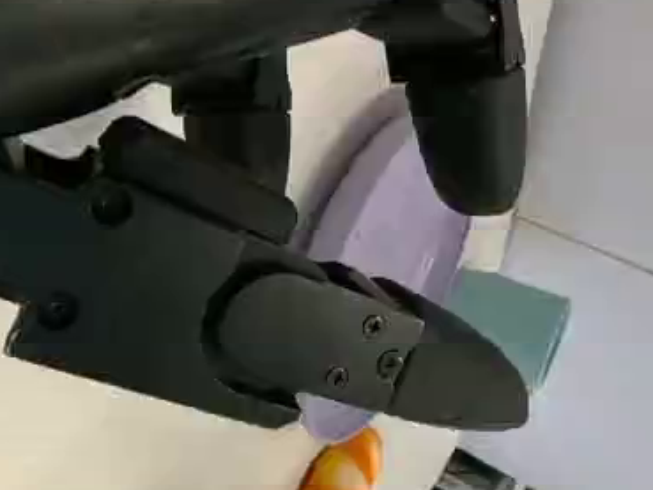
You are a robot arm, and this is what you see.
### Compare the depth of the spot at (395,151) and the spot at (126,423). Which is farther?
the spot at (395,151)

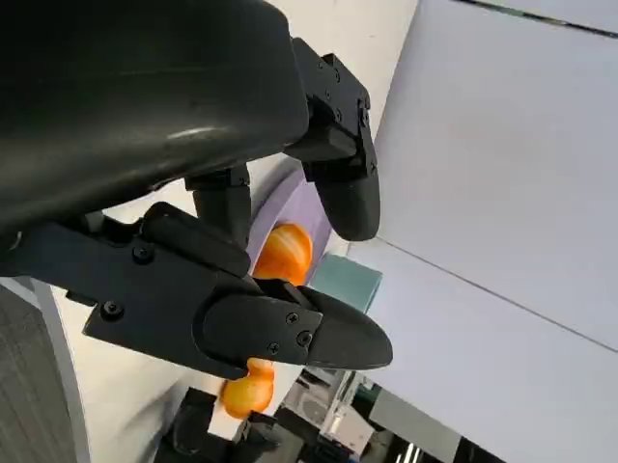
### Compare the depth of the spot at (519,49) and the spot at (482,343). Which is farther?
the spot at (482,343)

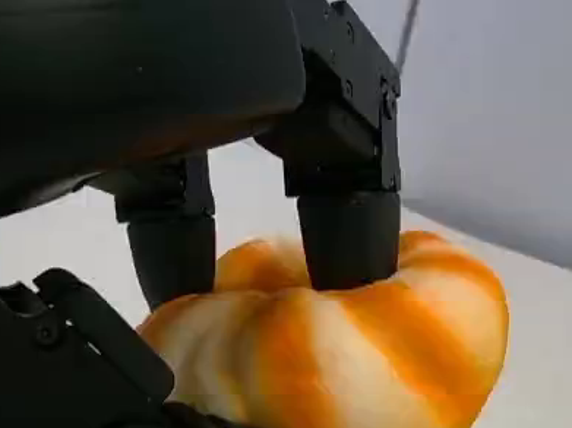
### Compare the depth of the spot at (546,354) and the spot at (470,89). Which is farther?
the spot at (470,89)

